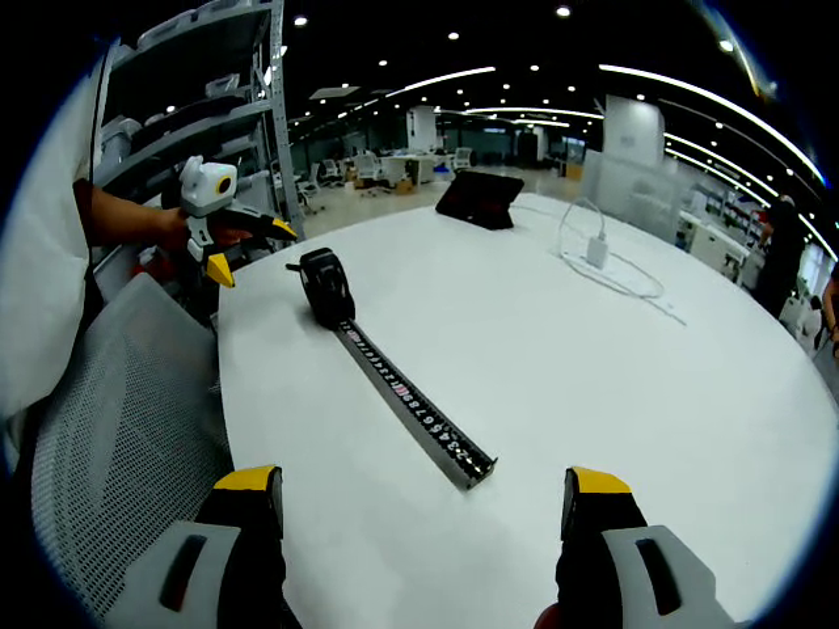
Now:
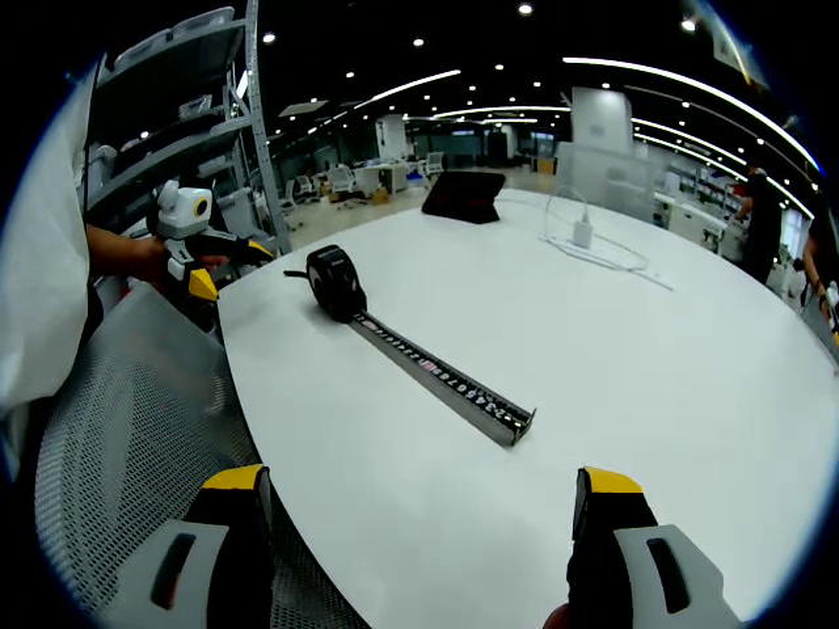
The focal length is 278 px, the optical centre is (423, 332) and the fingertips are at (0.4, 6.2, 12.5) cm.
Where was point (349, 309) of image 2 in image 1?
[336, 316]
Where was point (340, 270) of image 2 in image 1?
[328, 277]
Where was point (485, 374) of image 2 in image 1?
[462, 404]
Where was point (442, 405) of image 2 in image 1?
[408, 435]
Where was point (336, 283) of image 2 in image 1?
[324, 289]
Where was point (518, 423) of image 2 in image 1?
[478, 467]
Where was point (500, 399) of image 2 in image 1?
[464, 438]
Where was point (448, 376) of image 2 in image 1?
[418, 405]
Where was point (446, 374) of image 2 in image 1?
[416, 401]
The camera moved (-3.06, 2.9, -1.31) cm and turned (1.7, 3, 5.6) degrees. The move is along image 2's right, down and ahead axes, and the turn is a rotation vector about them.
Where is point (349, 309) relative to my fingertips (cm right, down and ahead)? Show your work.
Match in image 1: (336, 316)
Lens distortion: small
With the camera's turn undone = (336, 316) rotated by (-1.7, -3, -5.6) degrees = (319, 333)
Disparity in x = 319 - 349 = -30 px
Pixels from centre = 319 - 423 = -104 px
Depth = (focal length * move right - pixels from centre * move ahead) / disparity = (278 * (-3.06) - (-104) * (-1.31)) / (-30) = (-850.68 - 136.24) / (-30) = -986.92 / (-30) = 32.9 cm
Right of the camera ~ -9.0 cm
Down from the camera ~ -2.7 cm
Offset = (right, down, depth) - fingertips = (-9.0, -2.7, 32.9) - (0.4, 6.2, 12.5) = (-9.4, -8.9, 20.4) cm
Would the fingertips close on that exact spot? no
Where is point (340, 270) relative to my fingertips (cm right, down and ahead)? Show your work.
Match in image 1: (328, 277)
Lens distortion: small
With the camera's turn undone = (328, 277) rotated by (-1.7, -3, -5.6) degrees = (307, 295)
Disparity in x = 307 - 340 = -33 px
Pixels from centre = 307 - 423 = -116 px
Depth = (focal length * move right - pixels from centre * move ahead) / disparity = (278 * (-3.06) - (-116) * (-1.31)) / (-33) = (-850.68 - 151.96) / (-33) = -1002.64 / (-33) = 30.4 cm
Right of the camera ~ -9.5 cm
Down from the camera ~ -7.1 cm
Offset = (right, down, depth) - fingertips = (-9.5, -7.1, 30.4) - (0.4, 6.2, 12.5) = (-9.9, -13.3, 17.9) cm
Would the fingertips close on that exact spot? no
